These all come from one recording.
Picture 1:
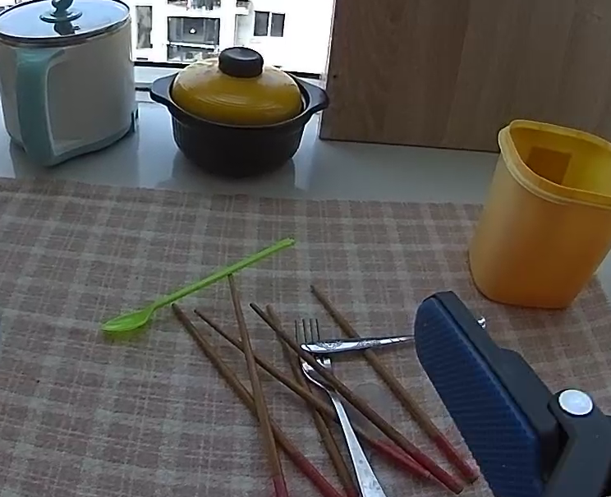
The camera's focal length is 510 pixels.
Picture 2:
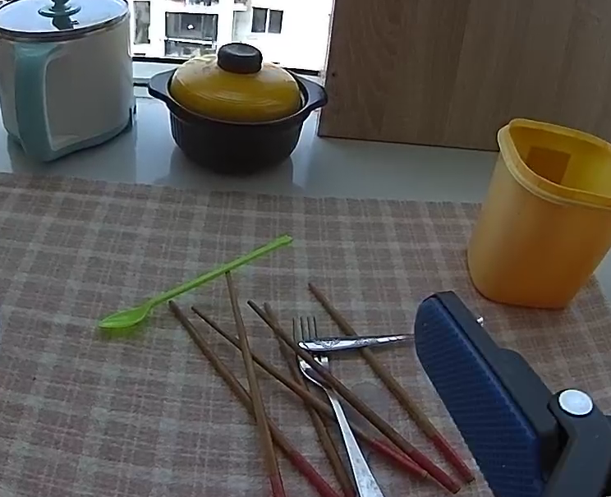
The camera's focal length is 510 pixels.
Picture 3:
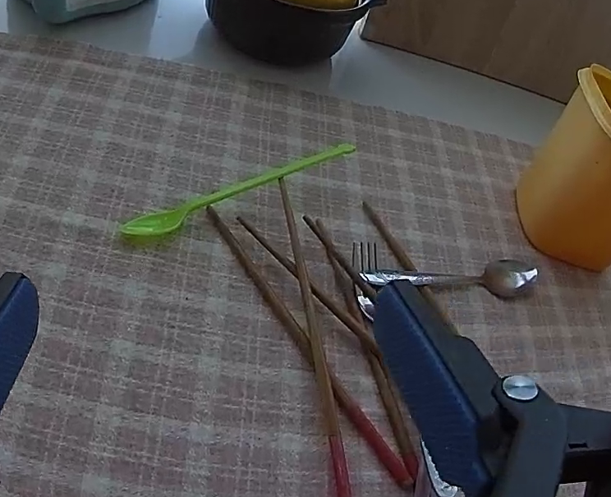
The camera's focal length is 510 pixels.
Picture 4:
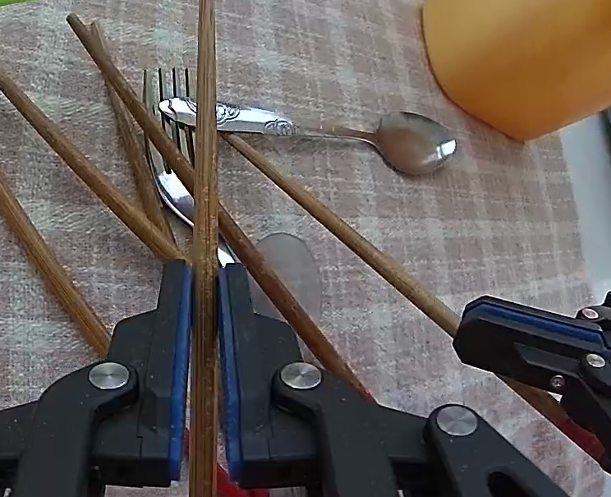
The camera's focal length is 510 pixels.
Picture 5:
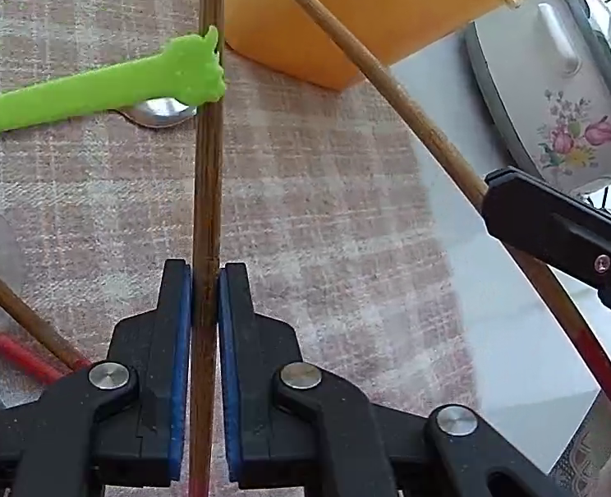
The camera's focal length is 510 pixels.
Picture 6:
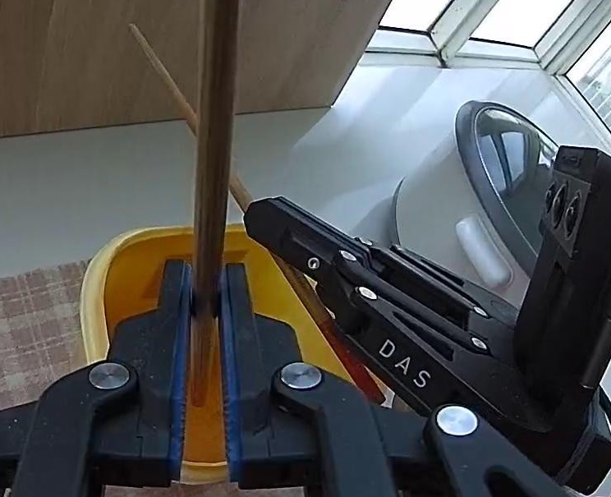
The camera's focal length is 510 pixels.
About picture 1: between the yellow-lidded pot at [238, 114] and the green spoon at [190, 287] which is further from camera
It's the yellow-lidded pot.

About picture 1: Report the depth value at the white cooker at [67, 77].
The camera is 17.7 inches from the white cooker at [67, 77].

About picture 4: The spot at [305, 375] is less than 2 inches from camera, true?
no

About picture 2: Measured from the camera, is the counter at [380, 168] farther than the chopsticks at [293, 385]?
yes

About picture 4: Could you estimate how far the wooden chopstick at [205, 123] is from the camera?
Somewhere near 4.9 inches.

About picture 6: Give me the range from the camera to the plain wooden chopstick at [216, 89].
Its depth is about 2.9 inches.

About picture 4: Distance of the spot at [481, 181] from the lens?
11.7 inches.

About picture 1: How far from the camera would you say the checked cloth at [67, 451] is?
11.6 inches or so.

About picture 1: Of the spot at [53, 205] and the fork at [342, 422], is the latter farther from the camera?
no

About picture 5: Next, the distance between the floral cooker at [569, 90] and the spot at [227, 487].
They're about 16.7 inches apart.

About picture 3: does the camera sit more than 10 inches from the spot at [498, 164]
yes

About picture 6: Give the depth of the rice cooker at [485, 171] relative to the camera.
16.4 inches.

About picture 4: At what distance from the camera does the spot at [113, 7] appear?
Looks like 6.9 inches.

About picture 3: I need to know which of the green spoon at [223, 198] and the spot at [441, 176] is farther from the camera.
The spot at [441, 176].

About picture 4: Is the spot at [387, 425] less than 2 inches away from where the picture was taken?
no

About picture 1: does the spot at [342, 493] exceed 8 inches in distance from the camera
yes

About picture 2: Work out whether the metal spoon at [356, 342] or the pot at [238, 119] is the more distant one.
The pot is further.

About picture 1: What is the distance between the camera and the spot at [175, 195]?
Somewhere near 20.1 inches.

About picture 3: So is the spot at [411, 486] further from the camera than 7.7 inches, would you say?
yes

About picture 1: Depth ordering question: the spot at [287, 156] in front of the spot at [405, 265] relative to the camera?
no

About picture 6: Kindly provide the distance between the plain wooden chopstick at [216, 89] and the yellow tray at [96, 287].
Estimated: 5.9 inches.

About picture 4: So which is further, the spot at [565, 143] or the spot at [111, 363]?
the spot at [565, 143]

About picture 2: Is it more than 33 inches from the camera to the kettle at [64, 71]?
no

